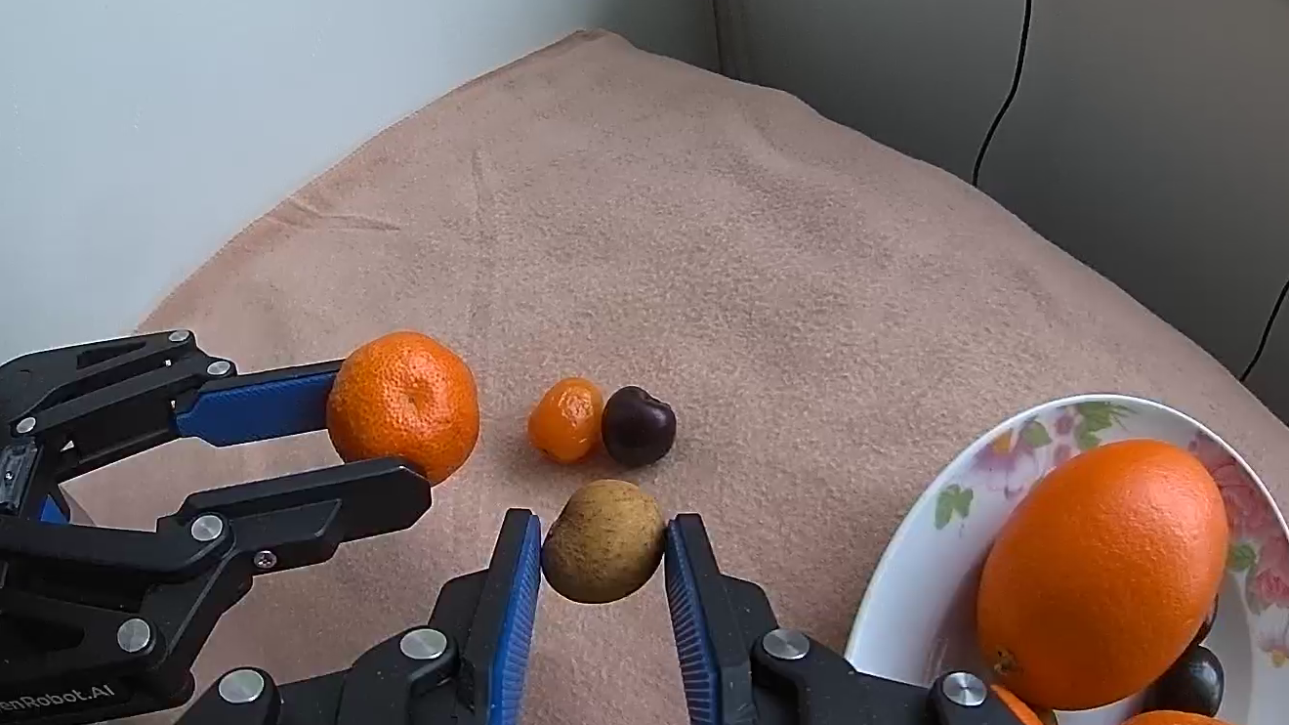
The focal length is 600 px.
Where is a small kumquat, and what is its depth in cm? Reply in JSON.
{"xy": [564, 419], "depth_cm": 19.0}
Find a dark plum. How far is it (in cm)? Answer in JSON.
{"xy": [636, 425], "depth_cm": 18.3}
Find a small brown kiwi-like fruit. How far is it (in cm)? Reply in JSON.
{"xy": [602, 541], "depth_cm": 11.3}
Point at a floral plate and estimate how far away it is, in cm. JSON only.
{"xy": [973, 474], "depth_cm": 13.6}
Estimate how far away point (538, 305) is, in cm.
23.8
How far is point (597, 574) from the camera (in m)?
0.112
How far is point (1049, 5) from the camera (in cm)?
21.5
